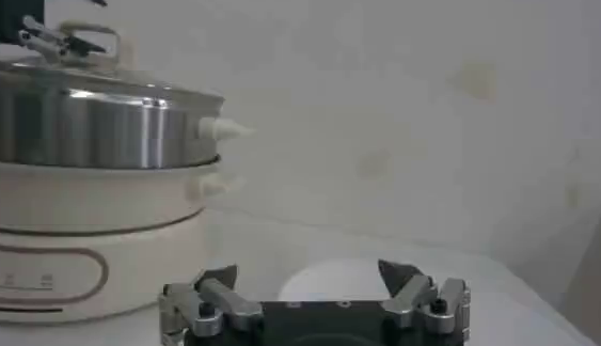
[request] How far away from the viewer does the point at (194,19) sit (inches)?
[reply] 26.4 inches.
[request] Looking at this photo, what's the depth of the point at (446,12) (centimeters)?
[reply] 62.1 centimeters.
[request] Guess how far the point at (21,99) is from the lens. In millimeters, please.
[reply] 257 millimeters.
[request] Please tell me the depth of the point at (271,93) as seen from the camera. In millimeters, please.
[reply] 677 millimeters.
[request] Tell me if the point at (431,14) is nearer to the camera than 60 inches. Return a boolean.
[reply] True
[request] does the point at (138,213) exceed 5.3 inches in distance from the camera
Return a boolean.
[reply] True
